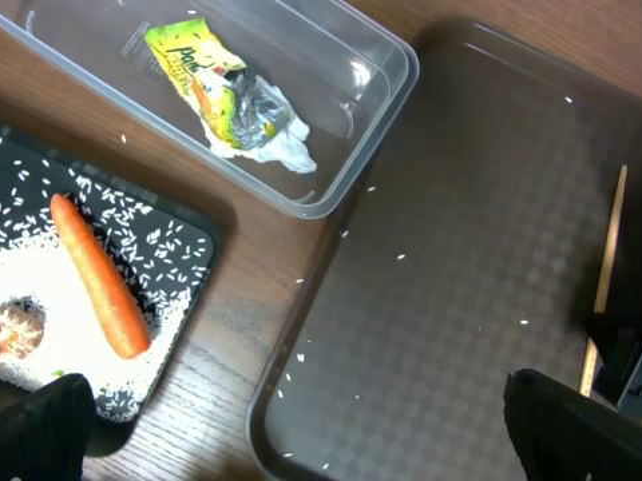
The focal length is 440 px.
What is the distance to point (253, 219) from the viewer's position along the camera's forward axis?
0.356m

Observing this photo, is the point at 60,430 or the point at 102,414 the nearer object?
the point at 60,430

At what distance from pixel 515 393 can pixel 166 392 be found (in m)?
0.304

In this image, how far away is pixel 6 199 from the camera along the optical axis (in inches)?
13.11

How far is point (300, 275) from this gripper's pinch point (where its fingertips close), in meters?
0.261

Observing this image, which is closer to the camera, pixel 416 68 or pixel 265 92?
pixel 416 68

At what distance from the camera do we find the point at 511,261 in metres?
0.372

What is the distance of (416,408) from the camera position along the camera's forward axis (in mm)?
351

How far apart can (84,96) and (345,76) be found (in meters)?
0.219

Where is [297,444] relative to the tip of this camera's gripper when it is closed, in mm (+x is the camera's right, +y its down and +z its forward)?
(-13, 127, 245)

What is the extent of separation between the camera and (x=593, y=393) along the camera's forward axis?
0.365 metres

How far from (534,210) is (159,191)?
31.6 centimetres

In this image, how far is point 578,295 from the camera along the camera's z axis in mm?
374

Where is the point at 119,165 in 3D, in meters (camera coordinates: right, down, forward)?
(-0.167, -0.063, 0.351)

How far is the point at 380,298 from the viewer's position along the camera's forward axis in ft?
1.171

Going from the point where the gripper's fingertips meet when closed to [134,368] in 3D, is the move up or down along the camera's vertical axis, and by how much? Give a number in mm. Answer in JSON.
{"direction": "down", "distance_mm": 66}

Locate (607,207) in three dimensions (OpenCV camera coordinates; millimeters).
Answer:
(248, -28, 385)

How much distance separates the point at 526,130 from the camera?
1.263 feet

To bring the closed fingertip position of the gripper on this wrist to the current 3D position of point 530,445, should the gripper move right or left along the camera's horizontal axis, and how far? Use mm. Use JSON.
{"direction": "right", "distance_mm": 48}

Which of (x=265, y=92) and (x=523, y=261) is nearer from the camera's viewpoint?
(x=265, y=92)

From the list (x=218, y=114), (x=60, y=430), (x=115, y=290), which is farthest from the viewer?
(x=115, y=290)

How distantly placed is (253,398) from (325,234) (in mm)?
142

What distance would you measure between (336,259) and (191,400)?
160 millimetres

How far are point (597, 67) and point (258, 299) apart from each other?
36.5 centimetres

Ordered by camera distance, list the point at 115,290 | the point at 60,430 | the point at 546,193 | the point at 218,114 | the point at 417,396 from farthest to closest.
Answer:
the point at 546,193, the point at 417,396, the point at 115,290, the point at 218,114, the point at 60,430

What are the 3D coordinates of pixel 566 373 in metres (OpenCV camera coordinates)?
(0.202, 0.110, 0.366)

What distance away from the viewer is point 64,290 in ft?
1.086
